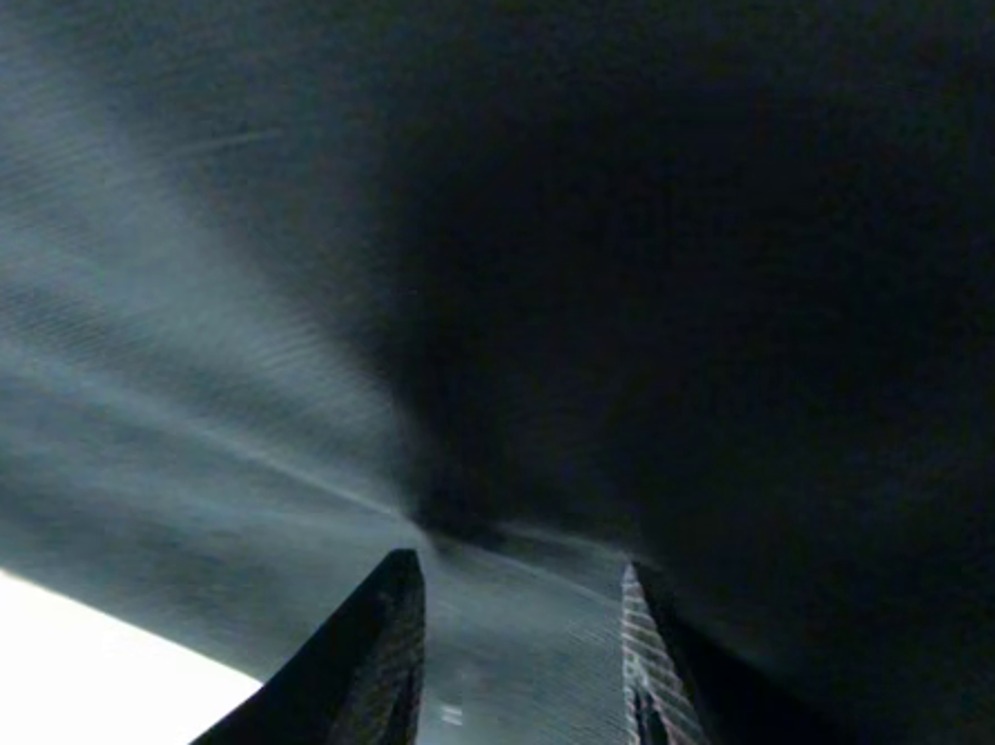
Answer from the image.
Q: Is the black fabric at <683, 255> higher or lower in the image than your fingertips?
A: higher
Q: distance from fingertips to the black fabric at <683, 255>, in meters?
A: roughly 0.051 meters
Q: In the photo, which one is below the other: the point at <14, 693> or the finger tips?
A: the point at <14, 693>
